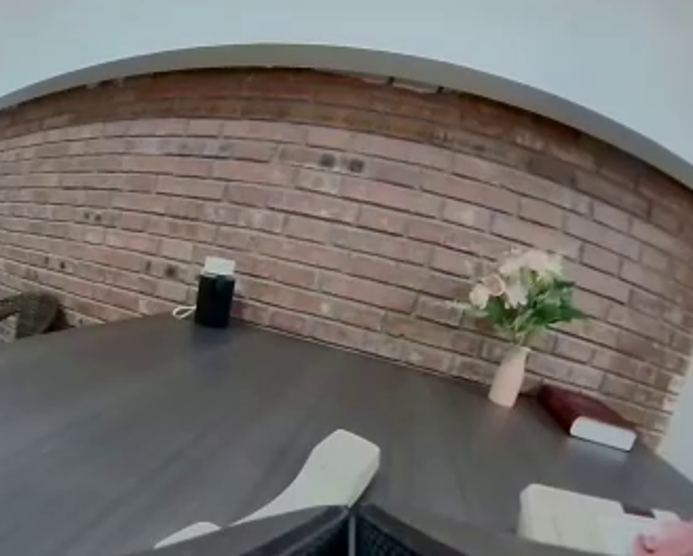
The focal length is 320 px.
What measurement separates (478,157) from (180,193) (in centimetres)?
79.3

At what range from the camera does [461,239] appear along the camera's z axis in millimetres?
747

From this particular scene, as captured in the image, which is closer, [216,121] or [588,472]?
[588,472]

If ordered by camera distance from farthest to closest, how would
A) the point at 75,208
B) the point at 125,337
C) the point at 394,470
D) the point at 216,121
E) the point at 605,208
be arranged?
1. the point at 75,208
2. the point at 216,121
3. the point at 605,208
4. the point at 125,337
5. the point at 394,470

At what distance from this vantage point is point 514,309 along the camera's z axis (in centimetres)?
56.3

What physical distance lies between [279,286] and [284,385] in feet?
1.248

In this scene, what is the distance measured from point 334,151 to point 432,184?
25.2cm

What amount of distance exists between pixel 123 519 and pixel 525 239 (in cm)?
85.9

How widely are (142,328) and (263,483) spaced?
0.487 m

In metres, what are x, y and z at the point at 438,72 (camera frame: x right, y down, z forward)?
(0.200, -0.466, 0.666)

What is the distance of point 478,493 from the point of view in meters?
0.273

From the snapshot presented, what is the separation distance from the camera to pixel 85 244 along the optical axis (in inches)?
36.14

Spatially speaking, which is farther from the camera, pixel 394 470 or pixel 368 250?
pixel 368 250

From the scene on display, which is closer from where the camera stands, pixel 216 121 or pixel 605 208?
pixel 605 208

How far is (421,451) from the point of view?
0.346 meters

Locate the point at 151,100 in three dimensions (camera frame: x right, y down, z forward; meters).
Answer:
(-0.603, -0.584, 0.887)

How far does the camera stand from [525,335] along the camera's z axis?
58.8cm

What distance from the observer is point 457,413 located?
0.503 metres

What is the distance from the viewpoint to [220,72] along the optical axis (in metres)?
0.849

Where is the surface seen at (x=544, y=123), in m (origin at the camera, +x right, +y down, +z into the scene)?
(0.488, -0.407, 0.717)

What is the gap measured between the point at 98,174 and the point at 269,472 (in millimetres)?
1143

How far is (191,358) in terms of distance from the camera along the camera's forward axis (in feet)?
1.592

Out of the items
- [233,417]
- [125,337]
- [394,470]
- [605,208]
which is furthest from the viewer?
[605,208]
